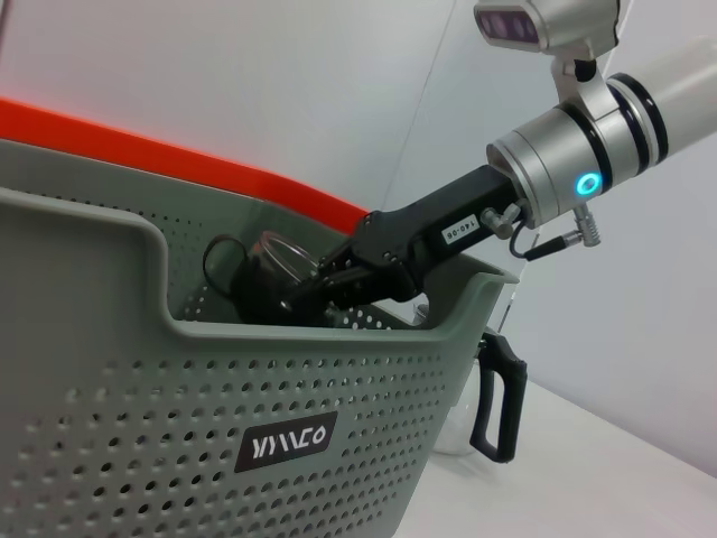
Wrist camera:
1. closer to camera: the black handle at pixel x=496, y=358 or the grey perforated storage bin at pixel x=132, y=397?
The grey perforated storage bin is nearer the lens.
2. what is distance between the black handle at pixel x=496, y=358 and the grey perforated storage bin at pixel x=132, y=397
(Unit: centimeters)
It's about 41.0 cm.
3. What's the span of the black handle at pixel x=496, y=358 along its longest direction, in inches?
4.2 in.
